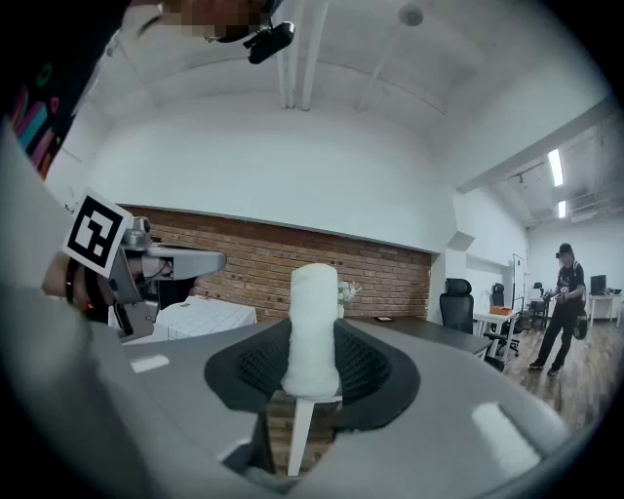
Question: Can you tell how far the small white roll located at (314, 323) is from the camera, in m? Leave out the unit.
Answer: 0.096

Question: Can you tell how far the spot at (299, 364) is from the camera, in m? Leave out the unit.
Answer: 0.085

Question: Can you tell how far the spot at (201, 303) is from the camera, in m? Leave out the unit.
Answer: 0.825

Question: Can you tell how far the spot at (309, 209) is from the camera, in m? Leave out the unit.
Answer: 1.081

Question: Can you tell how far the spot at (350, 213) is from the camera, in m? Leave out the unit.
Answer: 1.123

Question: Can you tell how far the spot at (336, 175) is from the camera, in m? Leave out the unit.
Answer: 1.158

